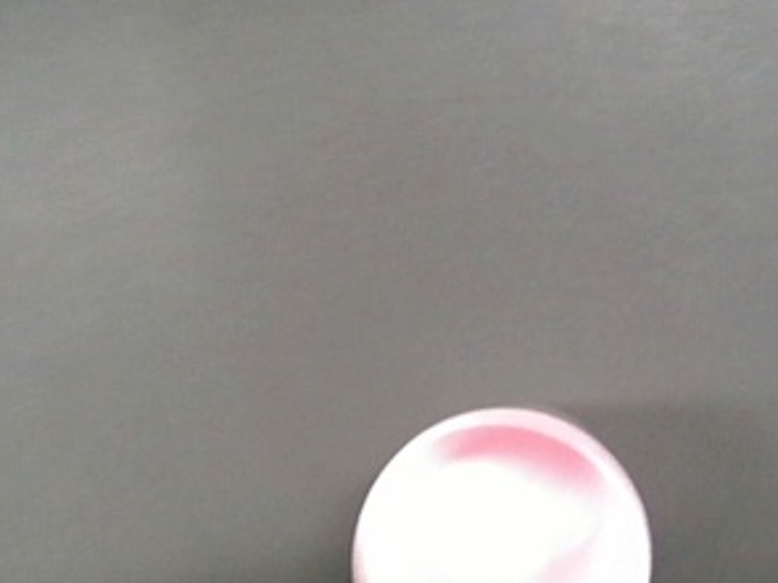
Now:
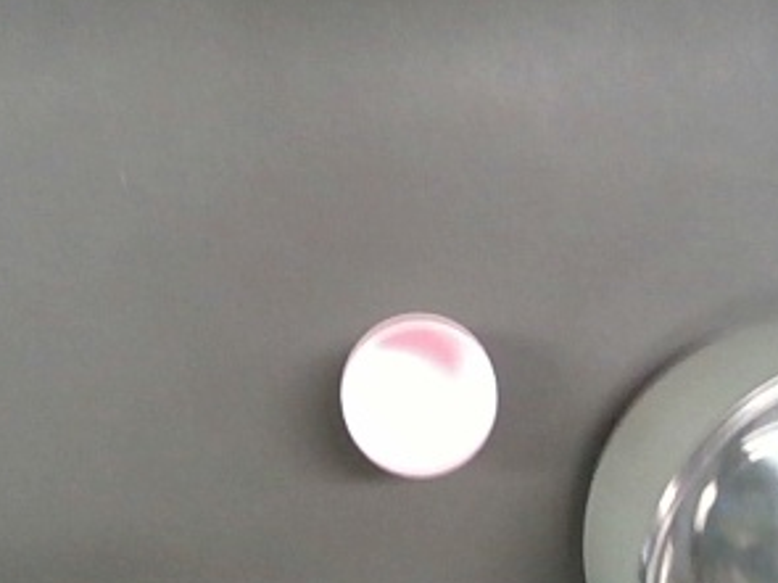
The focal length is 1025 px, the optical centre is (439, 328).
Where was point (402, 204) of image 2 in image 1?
[461, 215]
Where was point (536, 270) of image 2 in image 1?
[708, 286]
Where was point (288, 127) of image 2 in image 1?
[262, 128]
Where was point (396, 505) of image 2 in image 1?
out of view
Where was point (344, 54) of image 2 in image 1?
out of view
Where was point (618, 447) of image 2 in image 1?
out of view
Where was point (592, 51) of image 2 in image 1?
out of view
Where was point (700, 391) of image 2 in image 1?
out of view
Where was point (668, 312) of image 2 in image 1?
out of view
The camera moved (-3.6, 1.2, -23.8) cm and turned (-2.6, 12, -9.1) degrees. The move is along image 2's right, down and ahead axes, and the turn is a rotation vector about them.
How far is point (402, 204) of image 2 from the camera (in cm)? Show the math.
Same point in image 1: (461, 215)
Lens distortion: small
Corrected for the turn = (461, 215) rotated by (2.6, -12, 9.1) degrees = (266, 153)
Parallax in x = 266 − 402 = -136 px
Pixels from centre = 266 − 439 = -173 px
Depth = (focal length × move right − pixels from centre × move ahead) ÷ parallax = (1025 × (-3.6) − (-173) × (-23.8)) ÷ (-136) = (-3690 − 4117.4) ÷ (-136) = -7807.4 ÷ (-136) = 57.4 cm
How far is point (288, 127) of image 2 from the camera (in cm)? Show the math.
Same point in image 1: (262, 128)
Lens distortion: small
Corrected for the turn = (262, 128) rotated by (2.6, -12, 9.1) degrees = (68, 21)
Parallax in x = 68 − 288 = -220 px
Pixels from centre = 68 − 439 = -371 px
Depth = (focal length × move right − pixels from centre × move ahead) ÷ parallax = (1025 × (-3.6) − (-371) × (-23.8)) ÷ (-220) = (-3690 − 8829.8) ÷ (-220) = -12519.8 ÷ (-220) = 56.9 cm
